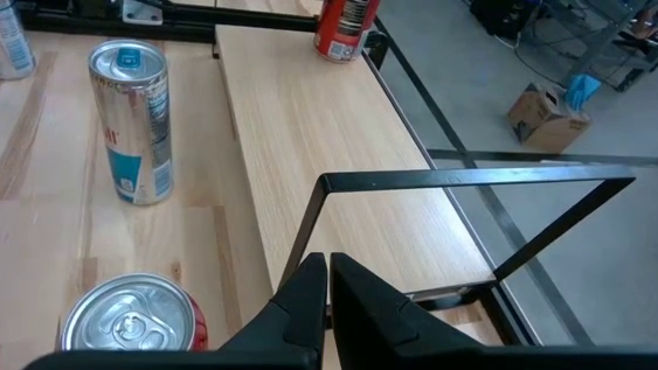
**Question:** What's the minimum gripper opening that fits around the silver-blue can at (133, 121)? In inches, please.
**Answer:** Roughly 1.9 inches

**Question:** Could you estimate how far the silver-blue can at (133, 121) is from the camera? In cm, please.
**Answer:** Roughly 27.6 centimeters

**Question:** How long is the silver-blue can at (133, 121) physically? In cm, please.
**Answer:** Roughly 14.0 centimeters

